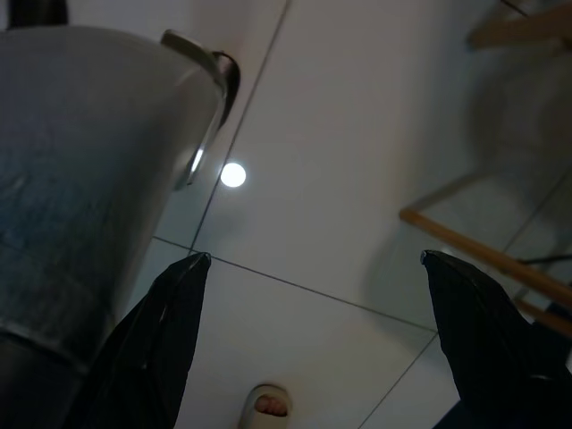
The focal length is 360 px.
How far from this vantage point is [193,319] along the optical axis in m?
0.10

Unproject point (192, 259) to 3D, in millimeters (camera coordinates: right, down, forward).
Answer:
(-26, 14, 103)

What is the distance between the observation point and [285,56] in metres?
0.58

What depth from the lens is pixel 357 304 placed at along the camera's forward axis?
77.6cm

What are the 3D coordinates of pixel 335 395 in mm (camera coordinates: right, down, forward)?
(118, 439, 852)

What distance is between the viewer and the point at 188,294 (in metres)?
0.09

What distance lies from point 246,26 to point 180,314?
22.36 inches

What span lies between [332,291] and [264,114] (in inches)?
15.23

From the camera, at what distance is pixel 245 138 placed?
618mm

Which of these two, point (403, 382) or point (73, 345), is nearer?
point (73, 345)

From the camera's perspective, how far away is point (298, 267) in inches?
28.66

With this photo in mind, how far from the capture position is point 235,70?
1.868ft

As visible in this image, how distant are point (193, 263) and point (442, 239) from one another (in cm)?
66.5

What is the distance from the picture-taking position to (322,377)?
0.84 metres

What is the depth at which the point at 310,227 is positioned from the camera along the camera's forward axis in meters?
0.69

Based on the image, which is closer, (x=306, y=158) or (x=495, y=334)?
(x=495, y=334)

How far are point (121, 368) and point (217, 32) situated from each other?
1.907ft

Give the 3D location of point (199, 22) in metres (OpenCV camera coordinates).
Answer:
(-0.132, -0.286, 0.551)

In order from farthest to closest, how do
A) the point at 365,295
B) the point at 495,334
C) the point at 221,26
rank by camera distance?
the point at 365,295, the point at 221,26, the point at 495,334

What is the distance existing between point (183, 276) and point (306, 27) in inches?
22.54

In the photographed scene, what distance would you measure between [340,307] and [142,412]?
0.75 m

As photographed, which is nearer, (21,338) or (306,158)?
(21,338)

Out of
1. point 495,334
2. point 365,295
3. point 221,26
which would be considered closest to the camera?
point 495,334
